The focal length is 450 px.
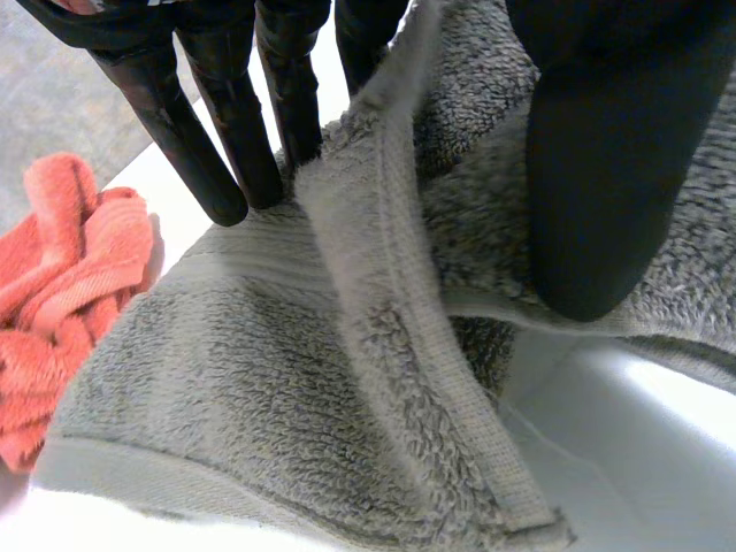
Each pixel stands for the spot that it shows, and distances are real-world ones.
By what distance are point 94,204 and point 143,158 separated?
24.3 cm

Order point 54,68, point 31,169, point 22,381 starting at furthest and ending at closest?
point 54,68 → point 31,169 → point 22,381

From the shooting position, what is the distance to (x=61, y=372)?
0.720 ft

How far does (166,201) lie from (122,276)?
5.08 inches

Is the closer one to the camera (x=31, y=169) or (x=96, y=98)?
(x=31, y=169)

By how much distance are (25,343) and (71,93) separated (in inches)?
14.83

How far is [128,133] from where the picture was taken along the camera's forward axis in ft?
1.709

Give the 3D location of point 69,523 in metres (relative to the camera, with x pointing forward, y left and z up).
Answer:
(0.209, 0.140, -0.114)

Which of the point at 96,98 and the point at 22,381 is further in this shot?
the point at 96,98

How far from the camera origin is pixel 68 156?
0.307m

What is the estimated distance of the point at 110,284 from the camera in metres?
0.258

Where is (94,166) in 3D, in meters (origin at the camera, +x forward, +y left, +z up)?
(0.517, 0.316, 0.131)

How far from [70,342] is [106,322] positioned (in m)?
0.025

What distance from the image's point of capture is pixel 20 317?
23.7 cm

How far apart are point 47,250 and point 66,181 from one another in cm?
5.3

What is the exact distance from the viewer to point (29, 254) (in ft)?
0.941

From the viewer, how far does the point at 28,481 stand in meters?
0.244

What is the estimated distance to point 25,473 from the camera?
0.247m

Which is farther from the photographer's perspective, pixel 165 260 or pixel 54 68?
pixel 54 68

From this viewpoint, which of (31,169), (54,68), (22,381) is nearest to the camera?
(22,381)

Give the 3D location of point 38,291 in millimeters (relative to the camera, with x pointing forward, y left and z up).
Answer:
(249, 184, -7)

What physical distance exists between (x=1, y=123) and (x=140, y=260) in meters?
0.326

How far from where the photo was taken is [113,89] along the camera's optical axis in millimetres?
493
